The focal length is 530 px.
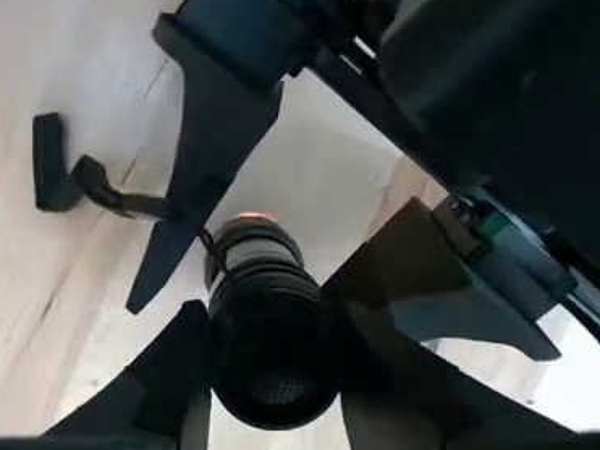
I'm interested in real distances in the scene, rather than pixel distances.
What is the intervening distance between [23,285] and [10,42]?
0.10 meters

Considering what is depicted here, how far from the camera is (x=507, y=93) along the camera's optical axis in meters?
0.07

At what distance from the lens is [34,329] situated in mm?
200

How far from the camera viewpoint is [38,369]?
0.20 m

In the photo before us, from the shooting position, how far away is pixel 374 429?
0.272 ft

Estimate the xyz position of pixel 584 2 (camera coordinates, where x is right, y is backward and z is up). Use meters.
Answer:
(0.034, -0.067, 0.026)

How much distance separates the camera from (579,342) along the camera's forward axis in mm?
249

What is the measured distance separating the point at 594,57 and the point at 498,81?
0.01 metres

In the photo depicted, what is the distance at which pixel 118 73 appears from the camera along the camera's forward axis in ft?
0.67

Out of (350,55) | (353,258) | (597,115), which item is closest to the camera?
(597,115)

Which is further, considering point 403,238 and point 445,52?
point 403,238

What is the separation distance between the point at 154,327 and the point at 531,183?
16.5 centimetres

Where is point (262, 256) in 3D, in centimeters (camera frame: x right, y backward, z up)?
(-0.9, -12.3, -0.7)

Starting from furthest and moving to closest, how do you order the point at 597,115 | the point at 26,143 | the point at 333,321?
the point at 26,143 → the point at 333,321 → the point at 597,115

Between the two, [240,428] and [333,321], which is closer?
[333,321]

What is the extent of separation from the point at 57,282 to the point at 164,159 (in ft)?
0.21

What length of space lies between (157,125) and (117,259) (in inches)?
2.22

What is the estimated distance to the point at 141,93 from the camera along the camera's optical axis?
0.20 metres

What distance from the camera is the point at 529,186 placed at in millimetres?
83

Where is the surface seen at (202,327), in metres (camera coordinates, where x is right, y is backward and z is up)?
(-0.017, -0.090, -0.018)

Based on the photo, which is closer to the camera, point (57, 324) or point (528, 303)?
point (528, 303)

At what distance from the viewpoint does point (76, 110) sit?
200 millimetres
